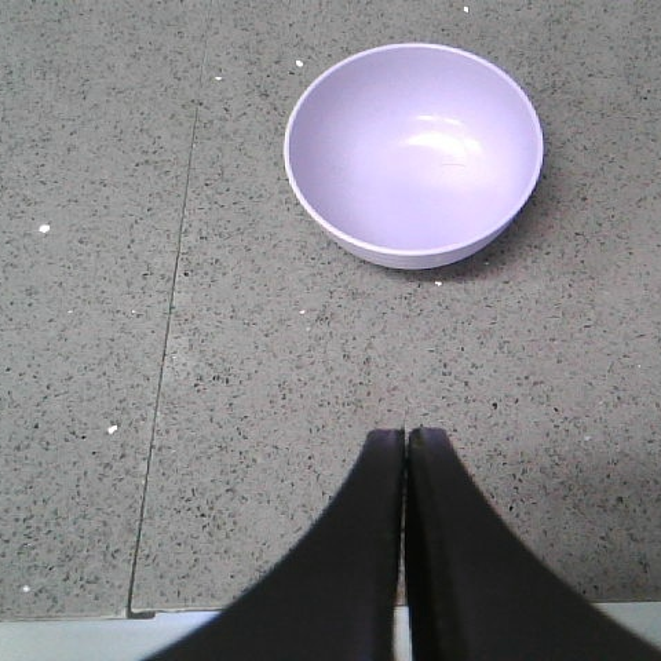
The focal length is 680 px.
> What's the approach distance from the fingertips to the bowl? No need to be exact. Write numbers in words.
thirty-one centimetres
